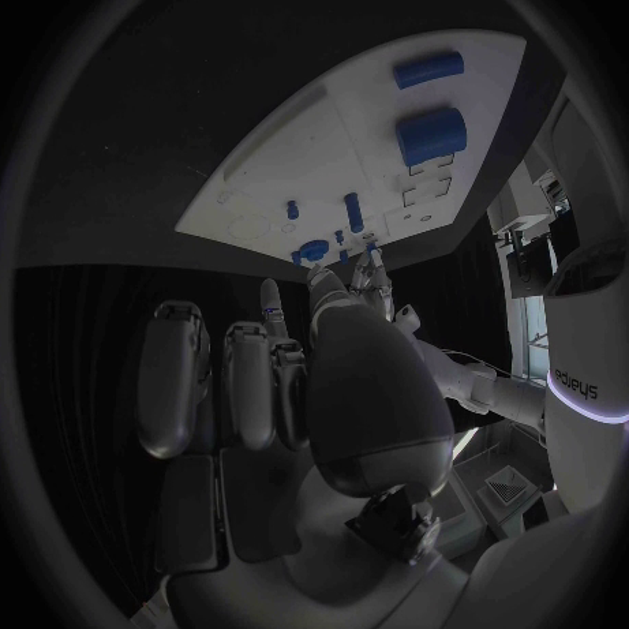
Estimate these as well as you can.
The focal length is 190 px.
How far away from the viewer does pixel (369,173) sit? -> 196 mm.
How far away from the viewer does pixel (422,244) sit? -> 495 mm.
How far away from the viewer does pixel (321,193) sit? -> 198 mm.
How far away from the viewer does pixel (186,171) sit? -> 136 mm.
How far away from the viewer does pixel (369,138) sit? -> 145 mm.
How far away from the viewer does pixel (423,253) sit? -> 580 mm.
